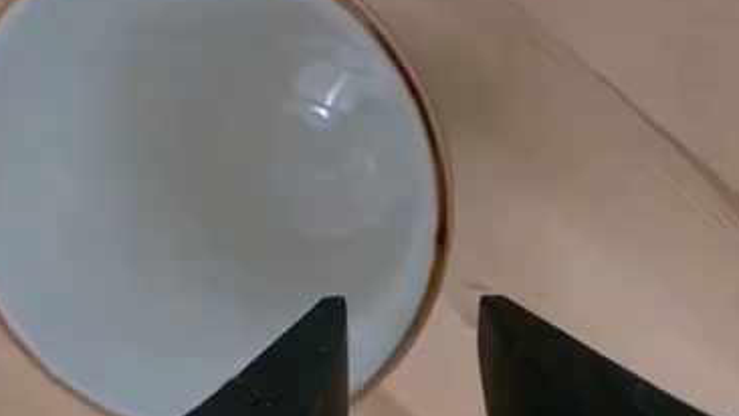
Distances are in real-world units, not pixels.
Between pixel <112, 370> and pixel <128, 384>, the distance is 4 mm.
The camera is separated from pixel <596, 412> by 68 mm.
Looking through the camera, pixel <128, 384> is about 135 mm away.
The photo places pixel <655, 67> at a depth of 210 mm.
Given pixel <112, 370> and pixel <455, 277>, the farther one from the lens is pixel <455, 277>.
